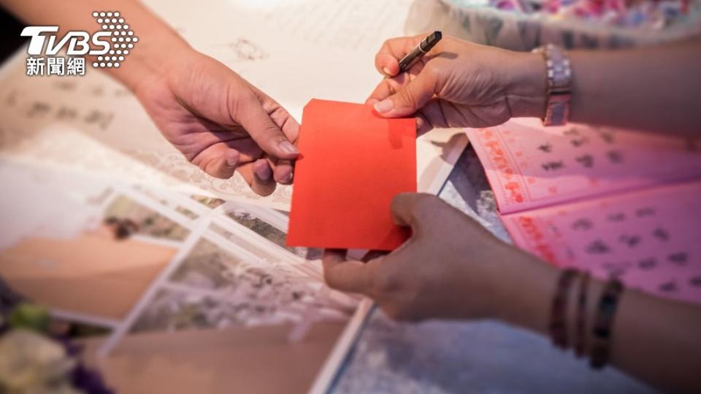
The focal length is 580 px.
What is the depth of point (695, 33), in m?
0.382
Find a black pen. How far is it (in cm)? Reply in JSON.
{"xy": [419, 51], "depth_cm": 44.3}
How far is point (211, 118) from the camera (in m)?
0.460
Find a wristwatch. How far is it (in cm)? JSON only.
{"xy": [556, 85], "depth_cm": 41.5}
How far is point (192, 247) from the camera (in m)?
0.382
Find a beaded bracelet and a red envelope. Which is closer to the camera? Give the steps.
Beaded bracelet: pixel (604, 324), depth ~ 31.9 cm
Red envelope: pixel (350, 176), depth ~ 41.7 cm
Compare the depths: 31.9 < 41.7
Closer to the camera: beaded bracelet
